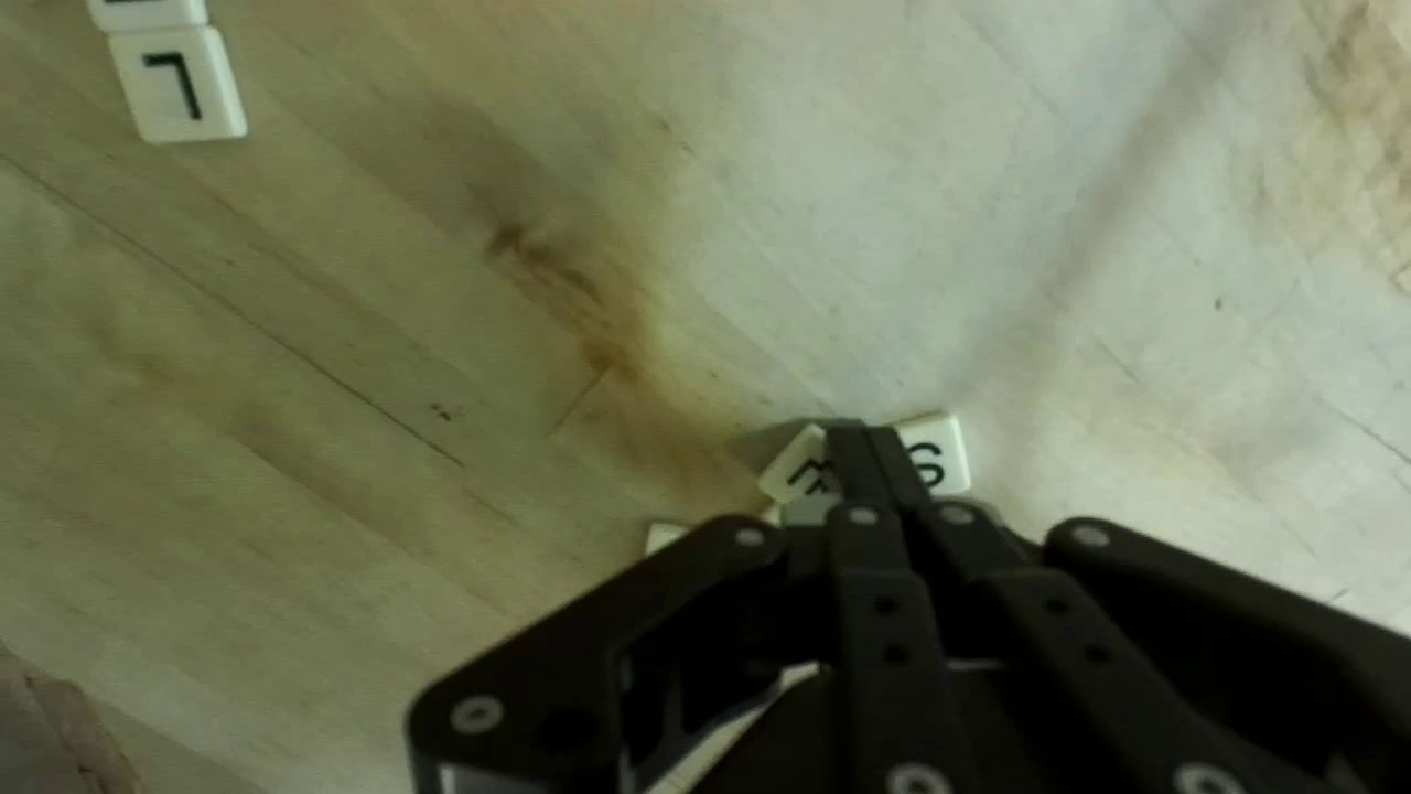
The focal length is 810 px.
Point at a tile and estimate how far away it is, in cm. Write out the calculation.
Pixel: (173, 64)
Edge pixels: (124, 91), (233, 80)
Size in pixels = sqrt((233 - 124)^2 + (91 - 80)^2) = 110 px
Real size ≈ 2.0 cm
Distance from the camera = focal length * real size / size in pixels = 810 * 2.0 / 110 = 14.7 cm
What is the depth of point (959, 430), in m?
0.174
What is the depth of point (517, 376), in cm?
17.3
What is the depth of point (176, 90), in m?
0.146
